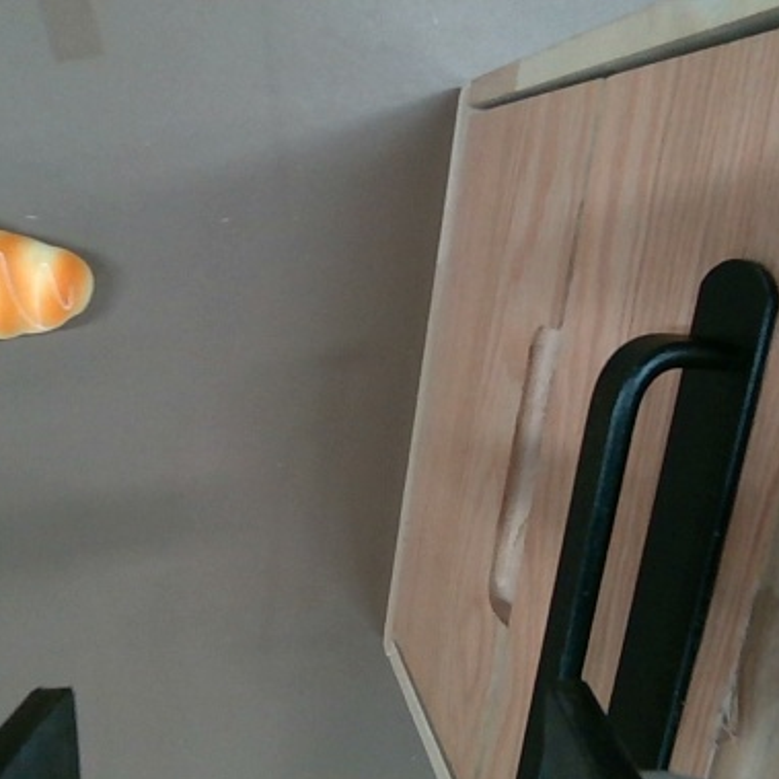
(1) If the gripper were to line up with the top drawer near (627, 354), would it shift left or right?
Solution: right
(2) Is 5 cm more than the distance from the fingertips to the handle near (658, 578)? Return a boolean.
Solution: false
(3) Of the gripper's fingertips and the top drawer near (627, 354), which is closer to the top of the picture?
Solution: the top drawer near (627, 354)
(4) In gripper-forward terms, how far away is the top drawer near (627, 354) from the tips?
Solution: 4.6 cm
